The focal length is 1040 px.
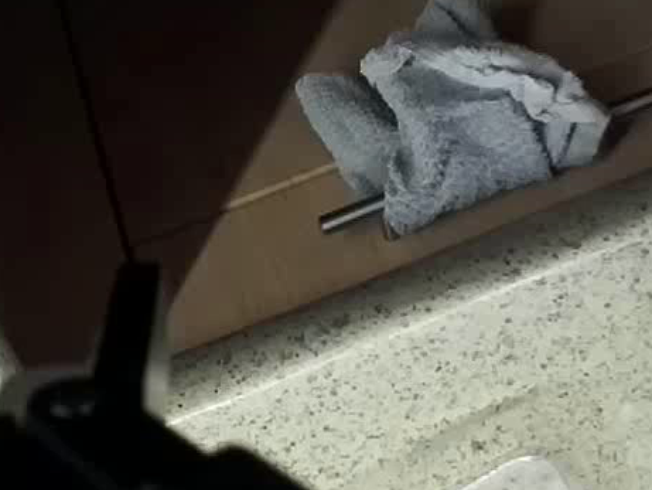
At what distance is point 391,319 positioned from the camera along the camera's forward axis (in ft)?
1.666

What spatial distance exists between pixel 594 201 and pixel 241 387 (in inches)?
7.83

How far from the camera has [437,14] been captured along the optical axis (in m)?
0.616

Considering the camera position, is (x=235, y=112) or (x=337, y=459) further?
(x=235, y=112)

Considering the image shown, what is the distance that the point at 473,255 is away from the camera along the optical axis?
519 mm

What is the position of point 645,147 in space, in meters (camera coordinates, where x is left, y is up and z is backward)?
(-0.176, 0.054, -0.586)

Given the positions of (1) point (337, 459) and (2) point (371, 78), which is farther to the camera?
(2) point (371, 78)

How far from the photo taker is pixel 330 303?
20.36 inches

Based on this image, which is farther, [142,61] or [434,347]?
[142,61]

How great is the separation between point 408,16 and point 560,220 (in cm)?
27.8

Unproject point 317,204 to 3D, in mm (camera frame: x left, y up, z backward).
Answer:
(6, 24, -617)

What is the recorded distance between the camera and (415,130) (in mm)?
567

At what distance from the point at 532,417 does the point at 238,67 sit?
1.084ft

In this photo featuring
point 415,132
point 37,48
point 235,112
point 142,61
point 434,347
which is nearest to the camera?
point 434,347

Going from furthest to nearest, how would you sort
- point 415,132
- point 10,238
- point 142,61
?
point 142,61
point 10,238
point 415,132

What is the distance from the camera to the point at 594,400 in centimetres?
59.7

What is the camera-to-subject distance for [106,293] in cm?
60.2

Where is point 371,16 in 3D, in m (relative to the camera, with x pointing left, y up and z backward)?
(-0.033, 0.169, -0.761)

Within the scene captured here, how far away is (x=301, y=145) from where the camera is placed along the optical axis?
26.24 inches

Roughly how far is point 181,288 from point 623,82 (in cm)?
29.6

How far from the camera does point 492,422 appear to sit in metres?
0.580

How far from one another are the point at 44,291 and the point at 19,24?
355mm

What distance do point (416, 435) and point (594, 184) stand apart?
164mm
